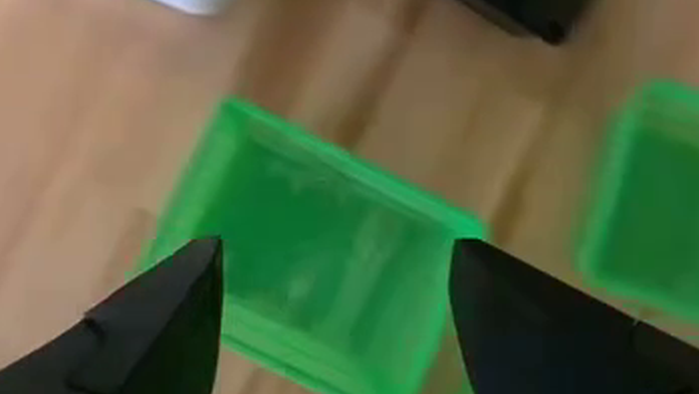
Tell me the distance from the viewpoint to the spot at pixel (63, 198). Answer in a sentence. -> The spot at pixel (63, 198) sits about 14.5 inches away.
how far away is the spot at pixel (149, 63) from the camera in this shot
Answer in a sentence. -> It's about 14.7 inches away.
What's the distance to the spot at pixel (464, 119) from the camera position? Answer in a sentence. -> The depth is 15.7 inches.
